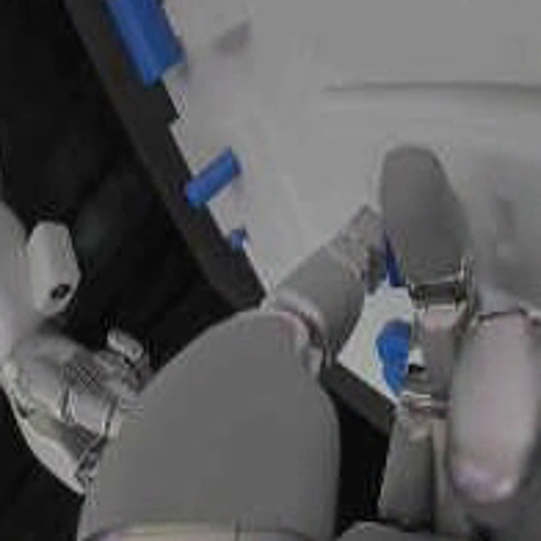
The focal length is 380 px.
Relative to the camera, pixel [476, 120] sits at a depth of 0.10 m.
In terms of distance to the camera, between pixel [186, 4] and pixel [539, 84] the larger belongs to pixel [186, 4].
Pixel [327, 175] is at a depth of 0.17 m.
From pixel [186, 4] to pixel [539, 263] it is 0.20 m.
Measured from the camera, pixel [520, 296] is 0.12 m away.
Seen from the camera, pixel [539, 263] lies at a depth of 0.11 m.
